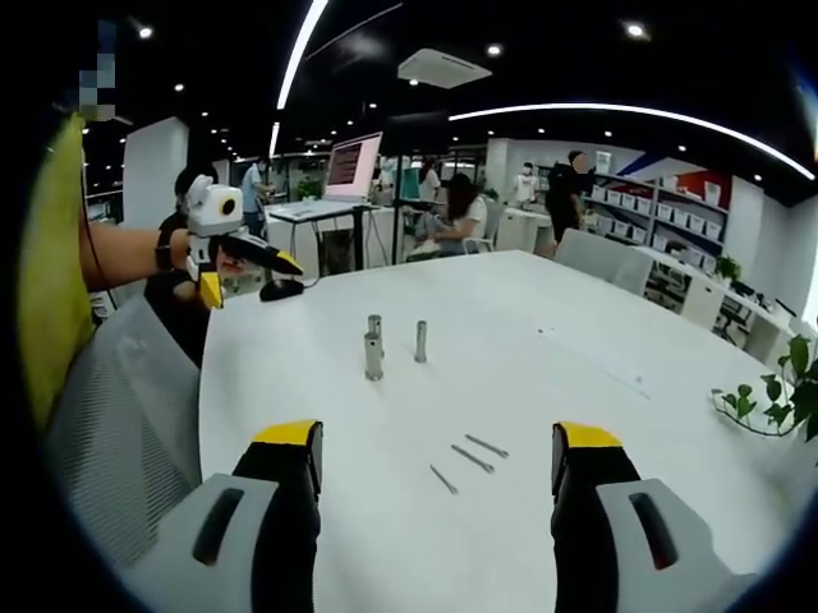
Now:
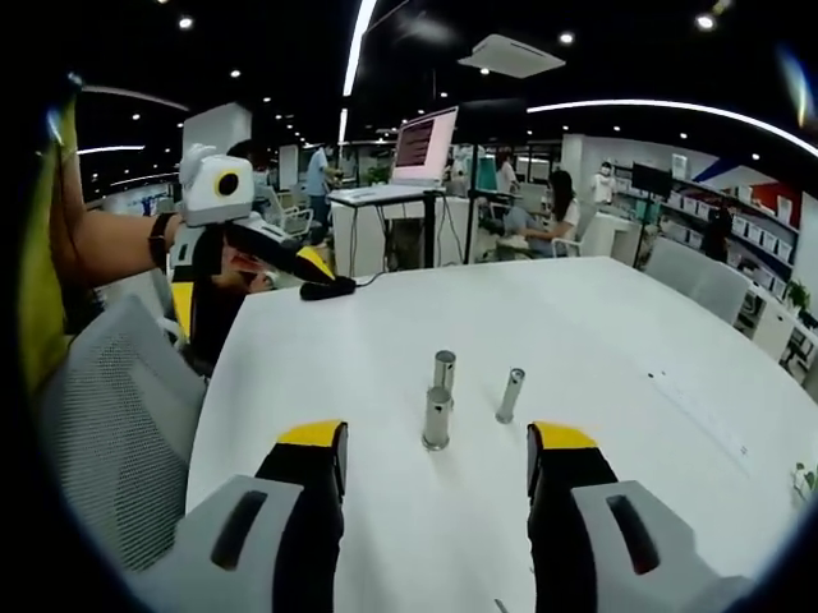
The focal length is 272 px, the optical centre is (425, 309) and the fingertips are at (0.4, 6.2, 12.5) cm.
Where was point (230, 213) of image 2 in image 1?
[228, 228]
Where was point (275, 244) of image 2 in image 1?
[260, 250]
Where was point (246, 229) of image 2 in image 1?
[237, 239]
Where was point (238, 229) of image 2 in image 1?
[231, 239]
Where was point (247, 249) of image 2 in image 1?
[238, 254]
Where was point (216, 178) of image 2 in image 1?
[220, 202]
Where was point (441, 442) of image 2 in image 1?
[378, 374]
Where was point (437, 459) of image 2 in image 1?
[377, 385]
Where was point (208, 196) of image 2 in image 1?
[214, 215]
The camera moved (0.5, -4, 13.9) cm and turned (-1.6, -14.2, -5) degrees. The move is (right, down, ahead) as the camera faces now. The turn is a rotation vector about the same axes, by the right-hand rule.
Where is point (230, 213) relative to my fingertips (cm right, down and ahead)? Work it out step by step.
In image 1: (228, 228)
Lens distortion: too large to triangulate
Estimated depth ≈ 19.8 cm
Right of the camera ≈ -18.6 cm
Down from the camera ≈ -9.1 cm
From the fingertips = (right, down, depth) - fingertips = (-18.6, -9.1, 19.8) - (0.4, 6.2, 12.5) = (-19.0, -15.3, 7.3) cm
Between the fingers? no
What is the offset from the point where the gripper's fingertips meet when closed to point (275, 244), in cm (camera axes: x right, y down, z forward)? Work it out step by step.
In image 1: (260, 250)
Lens distortion: too large to triangulate
Estimated depth ≈ 23.0 cm
Right of the camera ≈ -14.6 cm
Down from the camera ≈ -6.3 cm
From the fingertips = (right, down, depth) - fingertips = (-14.6, -6.3, 23.0) - (0.4, 6.2, 12.5) = (-15.0, -12.5, 10.5) cm
Between the fingers? no
